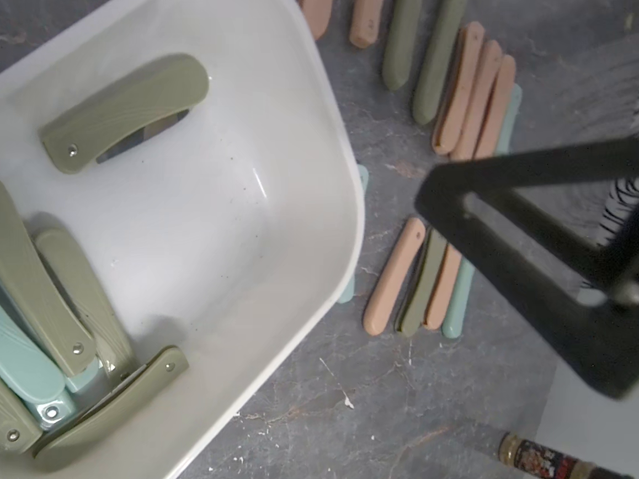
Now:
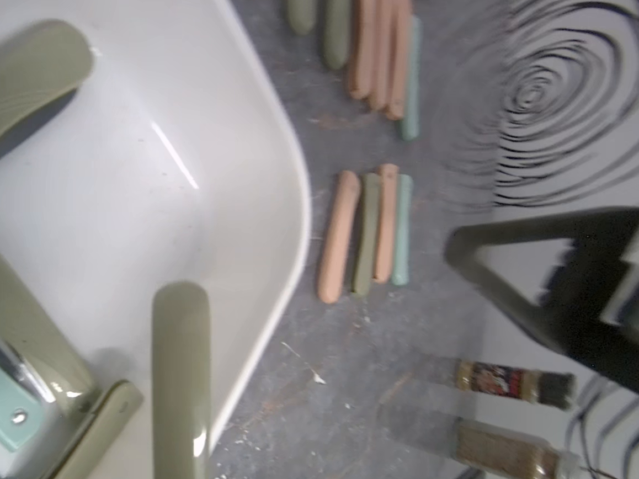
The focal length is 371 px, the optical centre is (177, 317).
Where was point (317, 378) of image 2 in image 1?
[346, 401]
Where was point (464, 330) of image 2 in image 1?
[519, 404]
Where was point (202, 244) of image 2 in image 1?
[264, 252]
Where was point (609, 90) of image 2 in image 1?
out of view
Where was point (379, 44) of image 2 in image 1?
[472, 107]
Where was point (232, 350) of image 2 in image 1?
[270, 340]
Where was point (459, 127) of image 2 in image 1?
[552, 198]
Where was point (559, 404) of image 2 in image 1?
out of view
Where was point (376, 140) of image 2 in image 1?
hidden
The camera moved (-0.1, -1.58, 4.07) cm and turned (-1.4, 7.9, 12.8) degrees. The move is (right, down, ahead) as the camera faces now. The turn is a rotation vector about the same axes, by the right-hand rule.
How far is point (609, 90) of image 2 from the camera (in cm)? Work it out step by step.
Same point in image 1: out of view, so can't triangulate
Depth by eye: about 48.1 cm
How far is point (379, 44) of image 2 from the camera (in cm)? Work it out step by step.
Same point in image 1: (472, 107)
Lens distortion: small, but non-square pixels can throw off triangulation
Depth by eye: about 30.3 cm
